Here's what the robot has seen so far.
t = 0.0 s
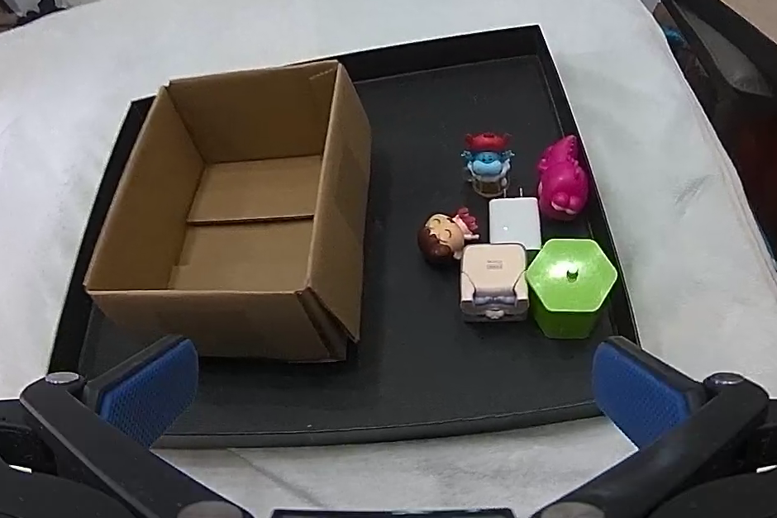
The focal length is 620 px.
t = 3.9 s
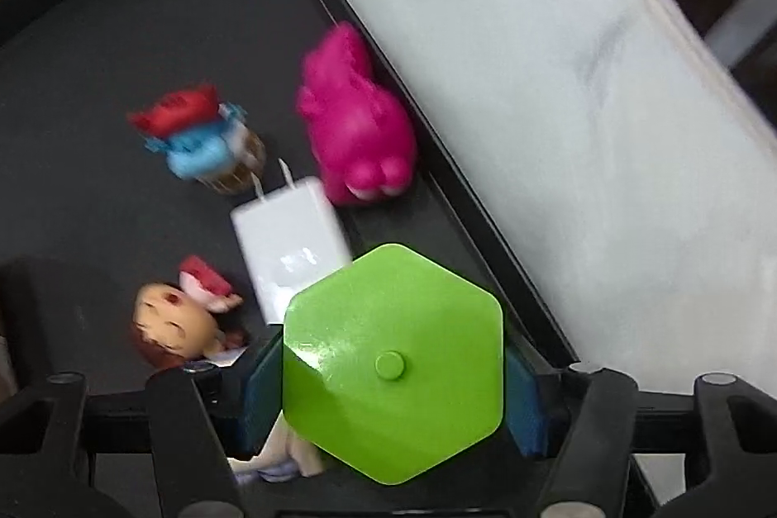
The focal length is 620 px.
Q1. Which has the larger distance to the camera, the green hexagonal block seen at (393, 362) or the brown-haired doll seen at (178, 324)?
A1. brown-haired doll

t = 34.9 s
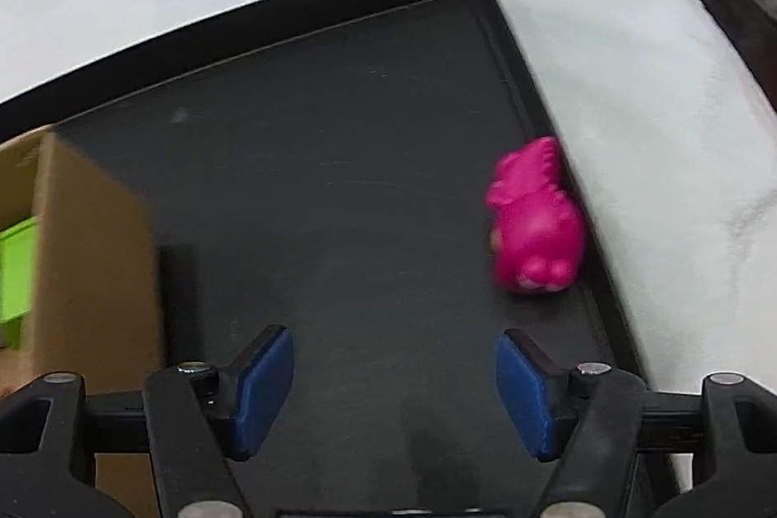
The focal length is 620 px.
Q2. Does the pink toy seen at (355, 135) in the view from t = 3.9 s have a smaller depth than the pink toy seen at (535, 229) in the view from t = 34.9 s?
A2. Yes.

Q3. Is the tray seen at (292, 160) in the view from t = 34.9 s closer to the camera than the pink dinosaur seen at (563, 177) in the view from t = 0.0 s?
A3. Yes.

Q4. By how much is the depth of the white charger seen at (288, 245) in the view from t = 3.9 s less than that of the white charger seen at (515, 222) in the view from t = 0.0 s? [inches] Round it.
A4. 8

